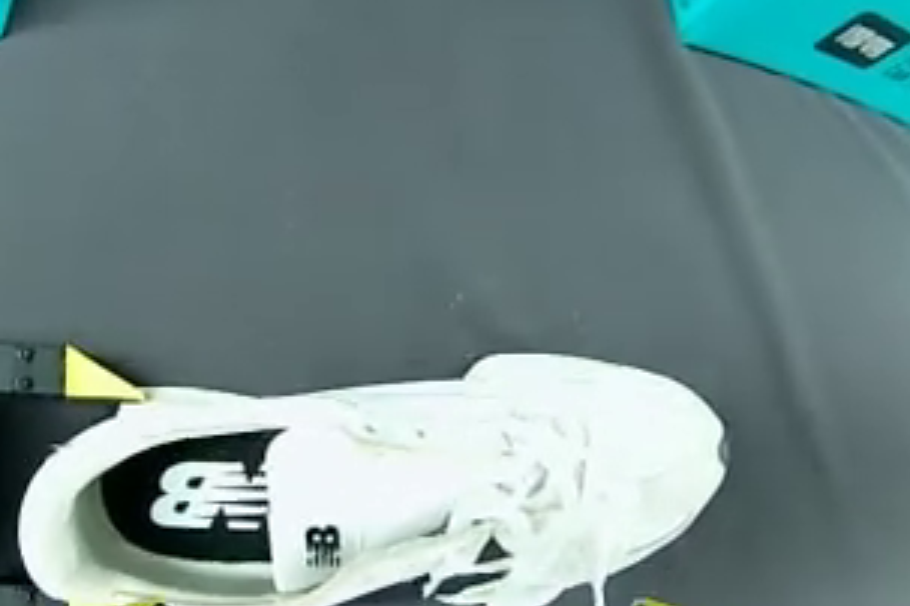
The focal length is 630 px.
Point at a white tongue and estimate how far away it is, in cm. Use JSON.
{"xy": [346, 496], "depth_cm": 19.5}
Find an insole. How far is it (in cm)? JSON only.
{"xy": [187, 499], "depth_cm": 23.9}
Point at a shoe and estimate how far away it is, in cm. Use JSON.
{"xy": [509, 484], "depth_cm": 21.6}
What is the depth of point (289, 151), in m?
0.286
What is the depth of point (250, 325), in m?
0.282
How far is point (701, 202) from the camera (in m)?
0.321
